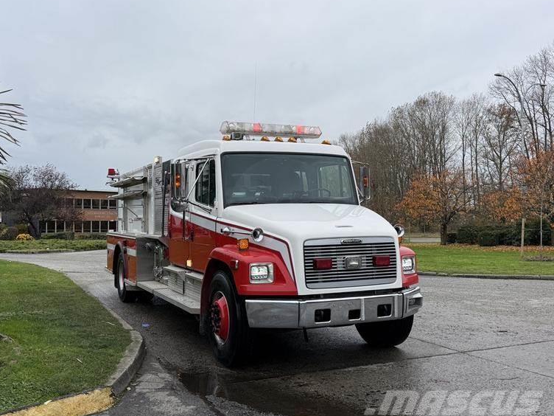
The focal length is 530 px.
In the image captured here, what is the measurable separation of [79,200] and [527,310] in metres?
56.3

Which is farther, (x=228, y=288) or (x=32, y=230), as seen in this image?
(x=32, y=230)

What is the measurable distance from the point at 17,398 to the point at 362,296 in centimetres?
360

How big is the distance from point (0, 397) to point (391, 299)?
13.2 ft

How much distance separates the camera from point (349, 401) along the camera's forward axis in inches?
196

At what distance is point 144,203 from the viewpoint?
10.6 metres

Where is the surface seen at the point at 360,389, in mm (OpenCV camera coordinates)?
(836, 1817, 5351)

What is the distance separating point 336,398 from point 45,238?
4471 centimetres

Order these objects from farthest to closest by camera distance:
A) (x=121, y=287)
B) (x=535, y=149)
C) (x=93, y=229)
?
(x=93, y=229) > (x=535, y=149) > (x=121, y=287)

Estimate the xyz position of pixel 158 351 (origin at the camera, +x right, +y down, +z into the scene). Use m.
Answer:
(-1.60, 1.92, 7.14)

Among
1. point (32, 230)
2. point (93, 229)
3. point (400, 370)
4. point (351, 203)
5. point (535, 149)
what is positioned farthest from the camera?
point (93, 229)

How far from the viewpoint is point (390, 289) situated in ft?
20.5

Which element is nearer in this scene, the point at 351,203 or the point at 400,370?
the point at 400,370

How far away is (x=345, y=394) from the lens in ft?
17.0

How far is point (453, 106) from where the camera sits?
46.0 m

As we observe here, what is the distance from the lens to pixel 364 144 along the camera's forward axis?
1748 inches

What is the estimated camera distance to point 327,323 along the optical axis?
5.74 m

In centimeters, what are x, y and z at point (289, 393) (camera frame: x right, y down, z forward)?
(12, 183, 528)

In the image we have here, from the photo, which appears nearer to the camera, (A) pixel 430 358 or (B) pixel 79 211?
(A) pixel 430 358

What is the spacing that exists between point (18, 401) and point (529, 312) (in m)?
8.49

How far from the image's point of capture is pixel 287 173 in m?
7.38

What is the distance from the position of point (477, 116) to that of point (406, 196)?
18.0 metres

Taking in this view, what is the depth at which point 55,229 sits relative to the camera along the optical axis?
59001mm
